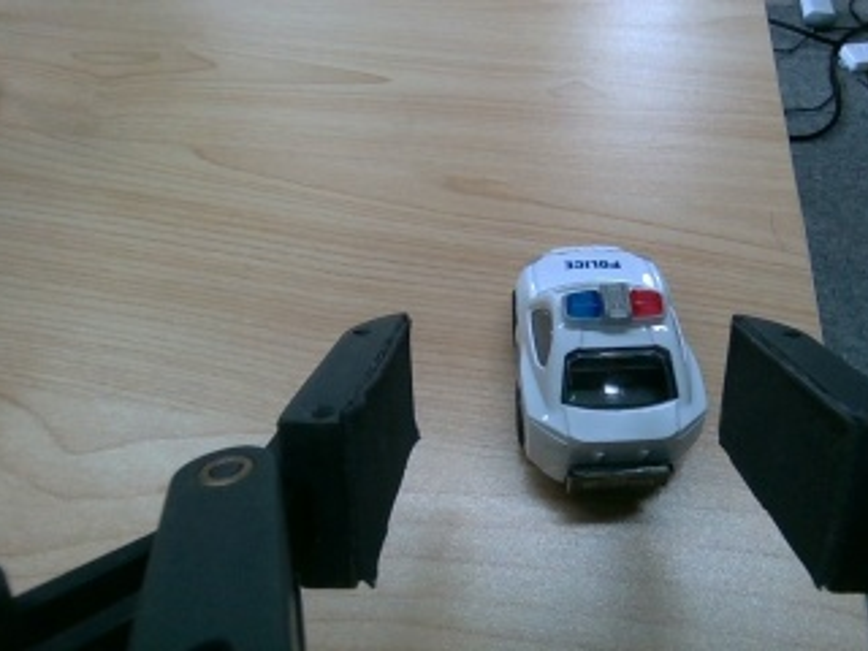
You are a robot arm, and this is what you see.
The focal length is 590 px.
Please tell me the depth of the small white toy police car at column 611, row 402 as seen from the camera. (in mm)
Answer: ~125 mm
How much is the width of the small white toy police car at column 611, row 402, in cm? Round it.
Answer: ~4 cm
